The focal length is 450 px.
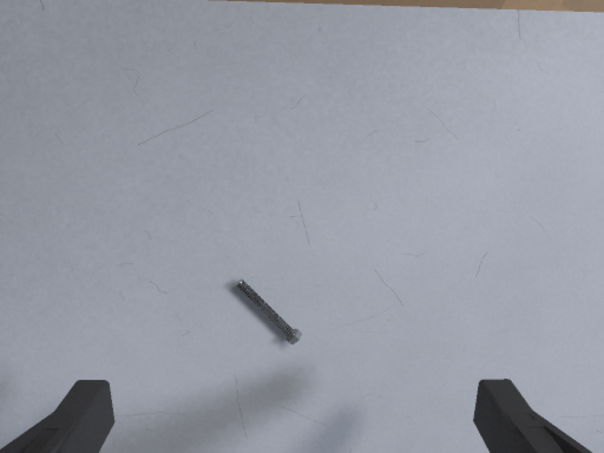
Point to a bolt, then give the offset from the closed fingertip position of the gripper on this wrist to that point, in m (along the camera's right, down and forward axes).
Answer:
[269,313], offset (-0.008, -0.015, 0.030)

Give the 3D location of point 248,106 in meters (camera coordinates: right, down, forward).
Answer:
(-0.014, -0.032, 0.121)

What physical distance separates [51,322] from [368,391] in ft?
0.340

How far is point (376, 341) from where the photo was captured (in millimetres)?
145

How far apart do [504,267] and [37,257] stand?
14.0cm

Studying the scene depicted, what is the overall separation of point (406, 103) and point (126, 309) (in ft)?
0.337

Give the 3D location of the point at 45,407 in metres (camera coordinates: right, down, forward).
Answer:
(-0.085, 0.060, 0.149)

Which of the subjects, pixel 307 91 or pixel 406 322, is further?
pixel 406 322

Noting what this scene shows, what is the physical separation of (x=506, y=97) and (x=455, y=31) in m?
0.023

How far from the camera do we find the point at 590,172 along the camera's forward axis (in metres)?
0.129

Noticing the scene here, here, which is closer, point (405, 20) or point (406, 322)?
point (405, 20)

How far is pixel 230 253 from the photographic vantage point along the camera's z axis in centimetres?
13.4

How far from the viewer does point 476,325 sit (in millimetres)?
144

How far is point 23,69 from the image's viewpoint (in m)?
0.117

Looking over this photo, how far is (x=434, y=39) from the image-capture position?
117 millimetres

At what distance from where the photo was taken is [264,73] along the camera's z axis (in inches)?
4.68

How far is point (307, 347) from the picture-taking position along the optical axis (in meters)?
0.145
